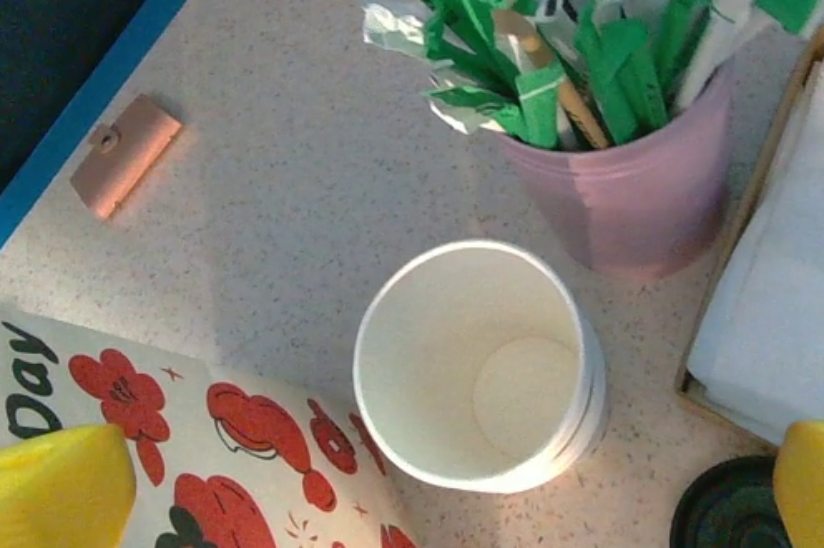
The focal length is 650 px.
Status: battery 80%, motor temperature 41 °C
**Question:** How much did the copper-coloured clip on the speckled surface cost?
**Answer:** The photo can't tell us what the clip cost.

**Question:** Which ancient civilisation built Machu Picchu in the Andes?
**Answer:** Machu Picchu was built by the Inca.

**Question:** how far to the spot located at x=241, y=475 from gripper tips in each direction
Report lengths in cm.
**Answer:** left: 7.7 centimeters, down: 12.3 centimeters, forward: 10.6 centimeters

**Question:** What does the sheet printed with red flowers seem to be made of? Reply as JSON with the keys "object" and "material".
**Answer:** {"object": "printed sheet", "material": "paper"}

**Question:** Determine whether the pink cup located at x=640, y=193 is positioned to the right of the gripper in the frame. Reply YES or NO.
**Answer:** YES

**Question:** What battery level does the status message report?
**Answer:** The status message reports a battery level of 80%.

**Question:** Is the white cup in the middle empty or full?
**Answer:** Empty and uncovered

